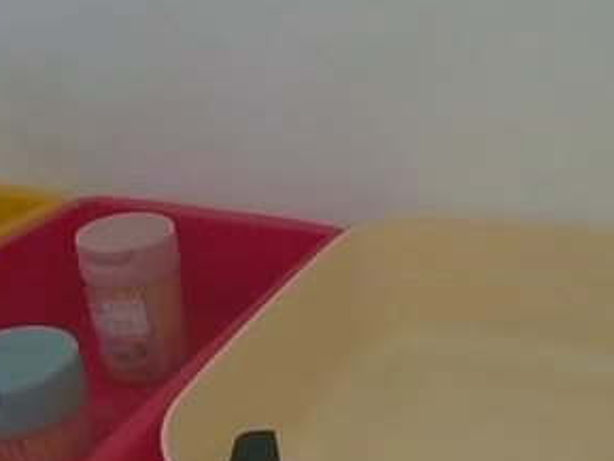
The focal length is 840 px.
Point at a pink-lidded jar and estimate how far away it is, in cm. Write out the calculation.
Location: (128, 249)
Endpoints: (122, 216), (149, 381)
Size in pixels = √((149 - 122)² + (381 - 216)²) = 167 px
Real size ≈ 8.9 cm
Distance = focal length × real size / size in pixels = 840 × 8.9 / 167 = 44.8 cm
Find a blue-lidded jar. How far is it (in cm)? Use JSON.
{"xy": [15, 385], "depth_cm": 30.2}
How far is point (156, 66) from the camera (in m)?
0.49
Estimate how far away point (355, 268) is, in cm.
45.2
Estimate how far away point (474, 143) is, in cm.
45.9
